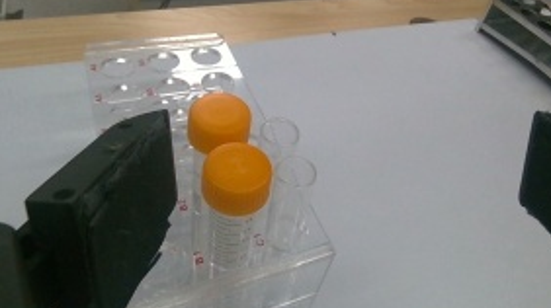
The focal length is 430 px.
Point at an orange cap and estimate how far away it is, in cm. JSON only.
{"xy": [237, 170], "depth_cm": 12.4}
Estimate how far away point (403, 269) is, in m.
0.247
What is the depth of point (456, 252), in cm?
26.3
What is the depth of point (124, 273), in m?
0.073
